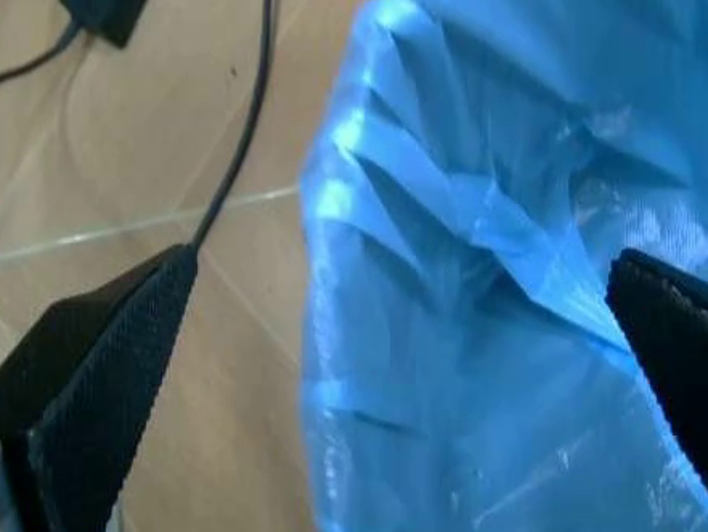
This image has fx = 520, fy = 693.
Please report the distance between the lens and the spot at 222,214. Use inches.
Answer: 15in.
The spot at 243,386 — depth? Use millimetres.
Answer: 361mm.
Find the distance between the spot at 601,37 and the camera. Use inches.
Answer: 8in.
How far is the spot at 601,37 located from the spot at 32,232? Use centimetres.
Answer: 42cm.
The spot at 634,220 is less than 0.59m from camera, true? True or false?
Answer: True.
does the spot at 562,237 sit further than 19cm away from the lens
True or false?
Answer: True.
